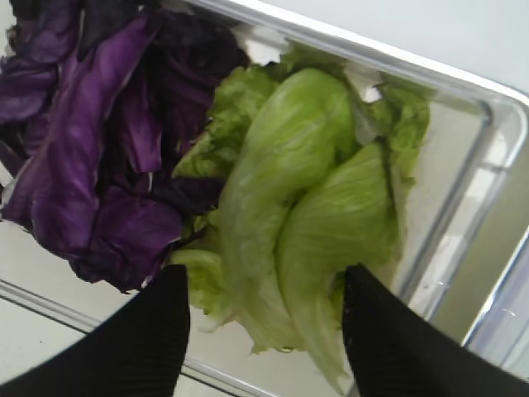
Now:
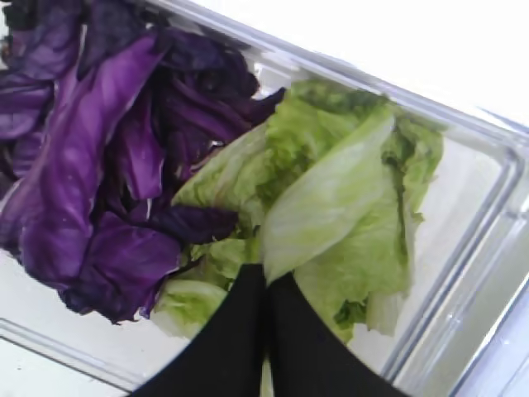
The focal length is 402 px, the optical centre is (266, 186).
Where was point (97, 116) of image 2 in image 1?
[97, 94]
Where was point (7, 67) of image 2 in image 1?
[15, 53]
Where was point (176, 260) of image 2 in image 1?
[178, 230]
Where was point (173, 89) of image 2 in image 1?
[168, 67]
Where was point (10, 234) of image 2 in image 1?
[23, 209]
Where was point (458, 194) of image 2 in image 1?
[447, 158]
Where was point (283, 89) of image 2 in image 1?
[271, 62]
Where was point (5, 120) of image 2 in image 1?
[15, 102]
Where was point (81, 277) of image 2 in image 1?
[90, 248]
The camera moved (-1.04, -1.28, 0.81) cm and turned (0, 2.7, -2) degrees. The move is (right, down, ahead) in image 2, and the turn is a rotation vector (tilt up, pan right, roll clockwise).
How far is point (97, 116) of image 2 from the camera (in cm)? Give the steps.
Match in image 1: (97, 94)
Lens distortion: small
Without the rotation = (97, 94) rotated by (0, -2.7, 2) degrees = (78, 86)
Shift in y = 86 - 116 = -30 px
Pixels from centre = 86 - 186 = -100 px
Depth = (focal length * move down - pixels from centre * move ahead) / shift = (402 * (-1.28) - (-100) * 0.81) / (-30) = (-514.56 - (-81)) / (-30) = -433.56 / (-30) = 14.5 cm
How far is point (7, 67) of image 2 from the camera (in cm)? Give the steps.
Match in image 1: (15, 53)
Lens distortion: small
Without the rotation = (15, 53) rotated by (0, -2.7, 2) degrees = (-7, 40)
Shift in y = 40 - 67 = -27 px
Pixels from centre = 40 - 186 = -146 px
Depth = (focal length * move down - pixels from centre * move ahead) / shift = (402 * (-1.28) - (-146) * 0.81) / (-27) = (-514.56 - (-118.26)) / (-27) = -396.3 / (-27) = 14.7 cm
